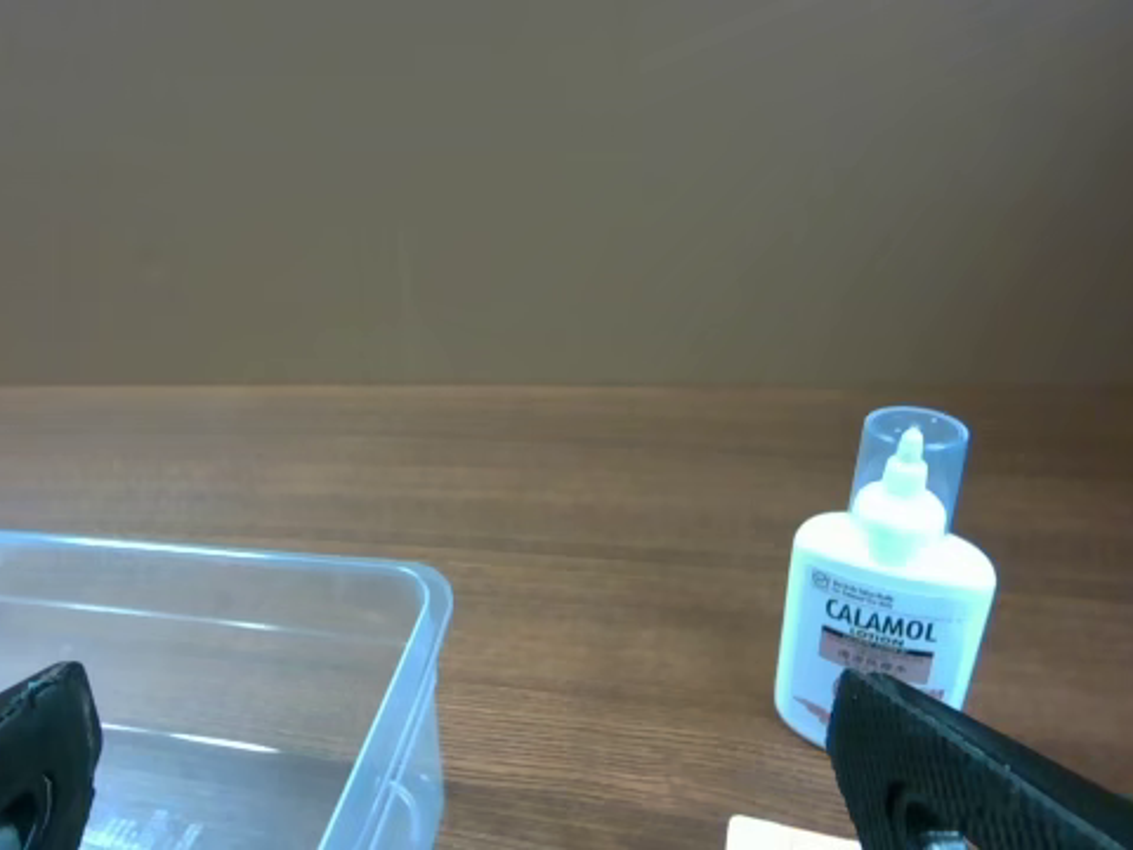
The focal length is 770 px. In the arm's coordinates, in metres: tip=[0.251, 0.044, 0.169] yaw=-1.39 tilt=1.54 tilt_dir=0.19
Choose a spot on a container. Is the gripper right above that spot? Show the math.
Container: pixel (258, 652)
Where the gripper would land: below the image
Error right in the image ≈ -0.102 m
Error up in the image ≈ 0.159 m
Image right, in the arm's axes = (cos(yaw), sin(yaw)) = (cos(-1.39), sin(-1.39)) = (0.180, -0.984)
Image up, in the arm's axes = (-sin(yaw), cos(yaw)) = (0.984, 0.180)
Move = error right × image right + error up × image up = -0.102 × (0.180, -0.984) + 0.159 × (0.984, 0.180) = (0.138, 0.129) m
New position = tip + move = (0.251, 0.044) + (0.138, 0.129) = (0.389, 0.173) m
Distance to move = √(0.138² + 0.129²) = 0.189 m
Lined up (within 0.02 m)? 0.189 ≥ 0.02, so no
